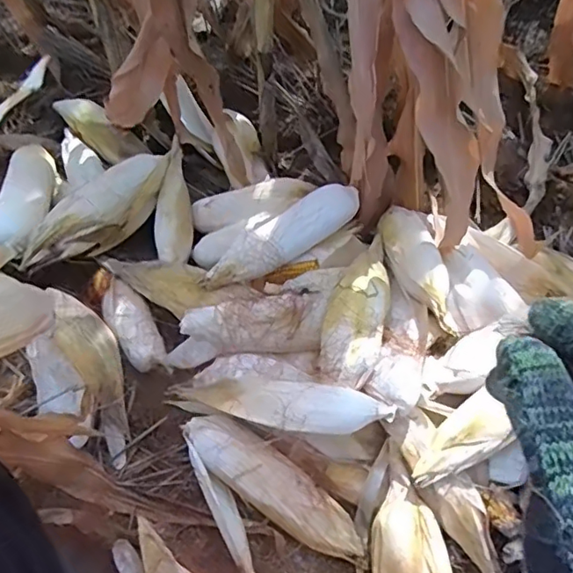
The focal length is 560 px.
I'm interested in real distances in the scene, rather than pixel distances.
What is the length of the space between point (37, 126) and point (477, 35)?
3.011 feet

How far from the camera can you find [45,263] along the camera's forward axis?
80.4 cm

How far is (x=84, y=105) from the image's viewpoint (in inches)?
41.30

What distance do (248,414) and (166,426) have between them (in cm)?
13.8

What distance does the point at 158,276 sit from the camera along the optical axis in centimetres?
78.7

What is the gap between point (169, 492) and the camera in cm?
70.4

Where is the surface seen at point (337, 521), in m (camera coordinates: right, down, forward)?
(0.061, 0.278, 0.659)

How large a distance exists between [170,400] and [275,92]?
50.4 cm

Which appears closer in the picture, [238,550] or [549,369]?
[549,369]

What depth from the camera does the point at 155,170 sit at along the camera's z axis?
92.3 cm

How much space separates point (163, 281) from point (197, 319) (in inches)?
4.45

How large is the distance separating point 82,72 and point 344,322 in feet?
2.883

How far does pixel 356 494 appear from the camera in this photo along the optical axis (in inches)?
27.00

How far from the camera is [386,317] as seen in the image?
2.311 feet

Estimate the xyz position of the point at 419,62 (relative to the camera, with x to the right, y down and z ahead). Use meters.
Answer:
(0.148, -0.248, 0.618)

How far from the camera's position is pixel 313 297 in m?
0.733

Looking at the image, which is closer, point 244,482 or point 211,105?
point 244,482

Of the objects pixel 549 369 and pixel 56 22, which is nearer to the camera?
pixel 549 369

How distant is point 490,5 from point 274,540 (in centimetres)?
65.9

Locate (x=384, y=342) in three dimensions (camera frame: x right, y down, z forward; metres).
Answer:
(0.121, 0.069, 0.685)

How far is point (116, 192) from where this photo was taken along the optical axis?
887 mm

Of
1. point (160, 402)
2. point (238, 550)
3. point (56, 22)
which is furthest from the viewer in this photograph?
point (56, 22)

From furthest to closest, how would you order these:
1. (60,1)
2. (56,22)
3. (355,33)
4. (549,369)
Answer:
(60,1) > (56,22) > (355,33) > (549,369)
